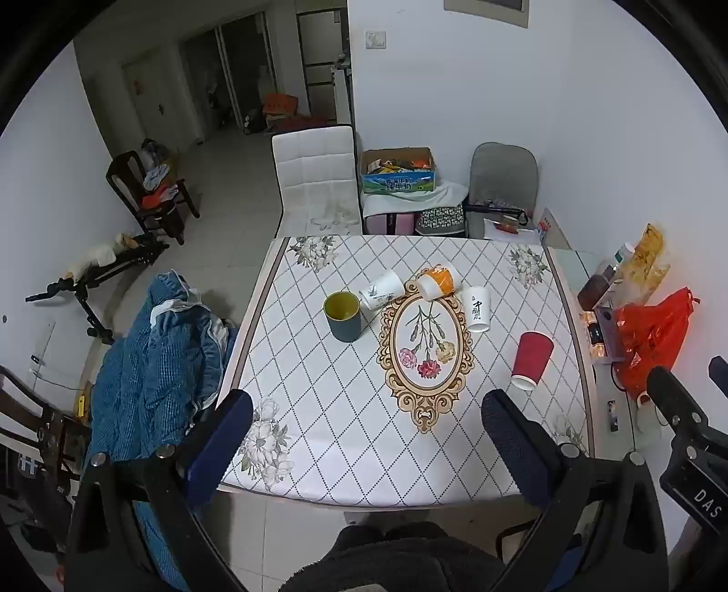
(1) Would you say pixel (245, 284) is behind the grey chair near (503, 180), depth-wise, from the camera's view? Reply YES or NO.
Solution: YES.
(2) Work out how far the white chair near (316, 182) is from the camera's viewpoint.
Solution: 128.1 cm.
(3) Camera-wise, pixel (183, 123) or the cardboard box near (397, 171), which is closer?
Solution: The cardboard box near (397, 171).
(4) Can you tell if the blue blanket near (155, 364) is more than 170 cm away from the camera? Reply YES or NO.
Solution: NO.
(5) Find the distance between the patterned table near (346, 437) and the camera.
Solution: 50.0 cm.
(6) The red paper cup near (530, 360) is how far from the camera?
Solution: 50.1 cm.
